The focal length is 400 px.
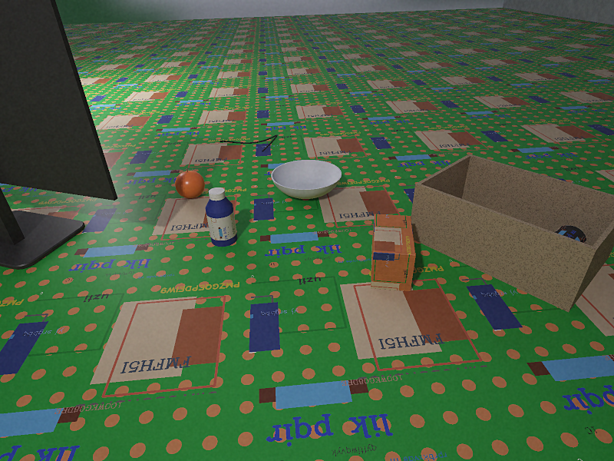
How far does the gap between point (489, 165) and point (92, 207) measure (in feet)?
2.949

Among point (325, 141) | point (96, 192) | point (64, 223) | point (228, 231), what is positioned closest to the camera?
point (96, 192)

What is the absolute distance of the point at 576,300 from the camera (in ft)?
2.103

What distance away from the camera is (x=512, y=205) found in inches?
32.94

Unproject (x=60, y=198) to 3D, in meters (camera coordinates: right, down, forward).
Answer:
(-0.612, -0.079, 1.005)

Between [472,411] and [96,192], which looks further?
[96,192]

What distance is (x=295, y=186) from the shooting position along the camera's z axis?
1.019 meters

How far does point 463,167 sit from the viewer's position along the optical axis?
0.859 metres

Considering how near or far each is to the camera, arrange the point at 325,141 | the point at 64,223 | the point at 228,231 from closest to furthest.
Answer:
the point at 228,231
the point at 64,223
the point at 325,141

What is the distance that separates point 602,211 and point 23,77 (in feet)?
3.226

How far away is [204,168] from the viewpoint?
3.724 ft

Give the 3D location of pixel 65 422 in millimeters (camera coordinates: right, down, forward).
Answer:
(-299, 237, 501)

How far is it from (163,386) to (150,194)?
0.595 meters

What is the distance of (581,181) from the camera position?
1.009 metres

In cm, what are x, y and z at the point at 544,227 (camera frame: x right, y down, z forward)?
(47.2, -0.7, 80.5)

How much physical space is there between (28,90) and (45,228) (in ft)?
1.132

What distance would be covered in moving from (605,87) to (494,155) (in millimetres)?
1039

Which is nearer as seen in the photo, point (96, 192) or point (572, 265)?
point (572, 265)

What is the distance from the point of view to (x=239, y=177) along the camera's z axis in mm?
1079

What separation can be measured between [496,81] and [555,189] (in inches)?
52.62

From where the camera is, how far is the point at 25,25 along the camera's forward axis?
56.8cm

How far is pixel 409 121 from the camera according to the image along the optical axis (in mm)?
1437
